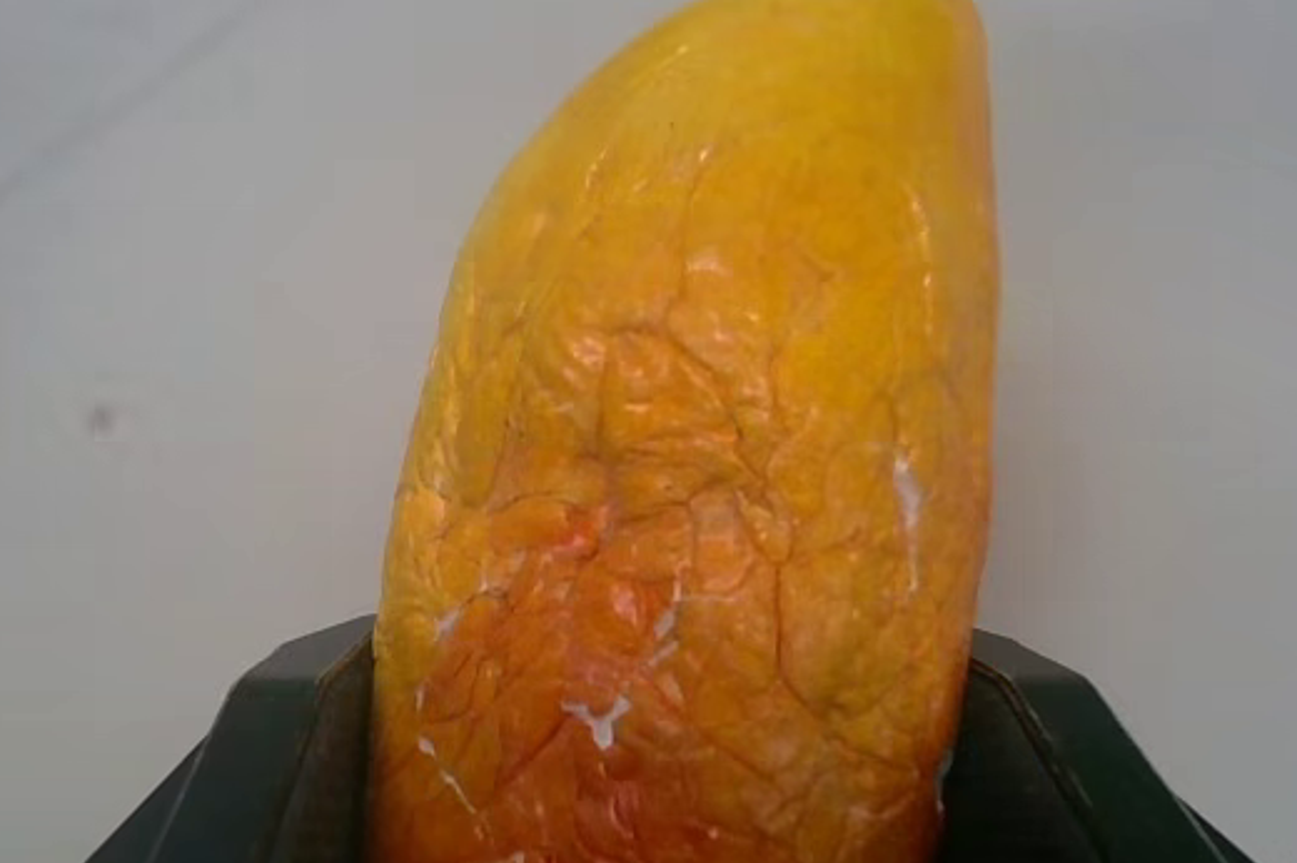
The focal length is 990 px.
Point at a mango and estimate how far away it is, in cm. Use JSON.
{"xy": [684, 587], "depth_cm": 6.6}
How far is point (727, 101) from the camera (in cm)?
7.5
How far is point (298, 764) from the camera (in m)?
0.066
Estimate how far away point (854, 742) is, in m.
0.068
